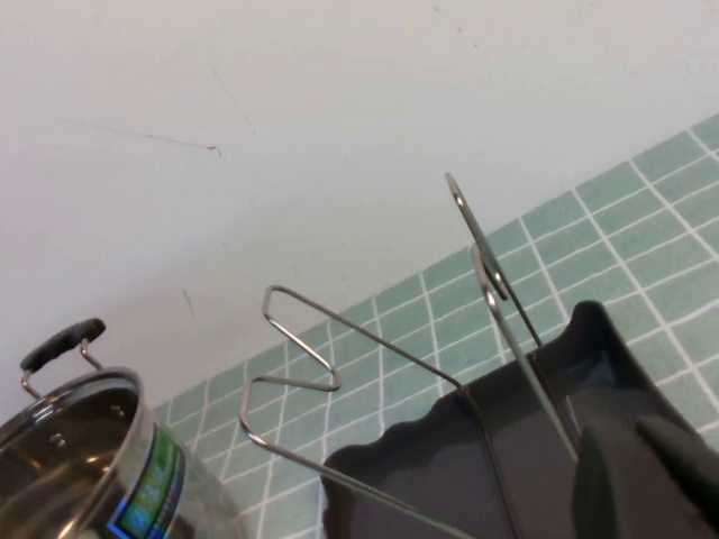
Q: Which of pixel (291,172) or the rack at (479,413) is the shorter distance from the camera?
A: I'd say the rack at (479,413).
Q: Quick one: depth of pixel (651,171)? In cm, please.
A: Pixel (651,171) sits about 50.7 centimeters away.
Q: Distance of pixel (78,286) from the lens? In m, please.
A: Depth: 0.629 meters.
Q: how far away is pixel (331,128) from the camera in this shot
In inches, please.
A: Pixel (331,128) sits about 22.5 inches away.
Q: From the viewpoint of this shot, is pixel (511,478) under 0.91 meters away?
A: yes
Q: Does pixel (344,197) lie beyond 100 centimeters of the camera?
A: no
